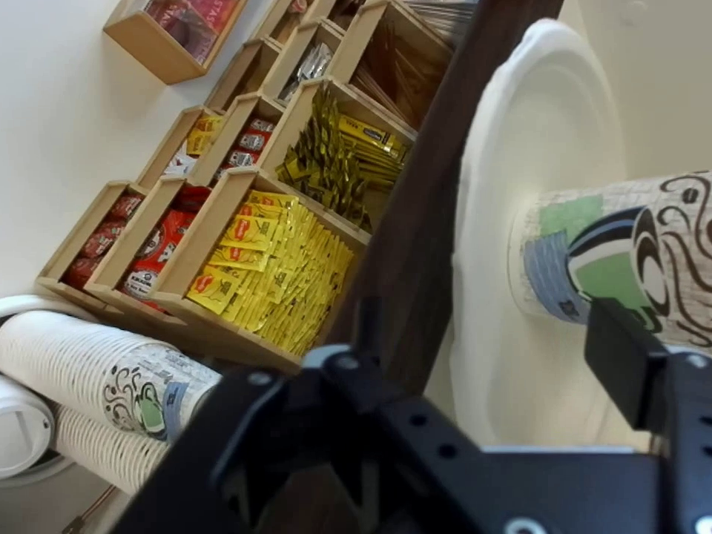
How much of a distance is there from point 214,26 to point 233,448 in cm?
80.0

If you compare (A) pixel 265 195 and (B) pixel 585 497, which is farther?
(A) pixel 265 195

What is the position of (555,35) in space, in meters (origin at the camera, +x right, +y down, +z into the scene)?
(0.086, -0.099, 0.229)

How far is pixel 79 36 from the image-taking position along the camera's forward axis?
73.3 cm

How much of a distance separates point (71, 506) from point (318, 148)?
1.736ft

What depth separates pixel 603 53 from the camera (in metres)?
0.314

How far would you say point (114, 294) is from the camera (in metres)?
0.600

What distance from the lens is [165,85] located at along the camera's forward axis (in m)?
0.824

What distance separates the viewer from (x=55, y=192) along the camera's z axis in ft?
2.358

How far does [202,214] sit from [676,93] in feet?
1.442

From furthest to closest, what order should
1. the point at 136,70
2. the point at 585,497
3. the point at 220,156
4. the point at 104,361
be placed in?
the point at 136,70
the point at 220,156
the point at 104,361
the point at 585,497

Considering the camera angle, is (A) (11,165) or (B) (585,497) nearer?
(B) (585,497)

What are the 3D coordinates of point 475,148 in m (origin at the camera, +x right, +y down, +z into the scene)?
(0.040, -0.040, 0.180)

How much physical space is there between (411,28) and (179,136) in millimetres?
368

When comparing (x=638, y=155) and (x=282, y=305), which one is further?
(x=282, y=305)

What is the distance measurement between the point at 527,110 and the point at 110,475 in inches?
20.68

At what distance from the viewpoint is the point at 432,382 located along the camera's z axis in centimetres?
20.7

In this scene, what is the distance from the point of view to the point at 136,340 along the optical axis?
51.9 cm

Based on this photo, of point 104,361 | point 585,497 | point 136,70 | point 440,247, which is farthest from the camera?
point 136,70

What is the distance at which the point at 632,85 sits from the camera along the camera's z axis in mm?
324

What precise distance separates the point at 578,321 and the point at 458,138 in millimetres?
108

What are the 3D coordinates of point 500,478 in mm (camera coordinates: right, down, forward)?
(21, 30, 77)

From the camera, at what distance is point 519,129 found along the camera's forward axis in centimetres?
24.0
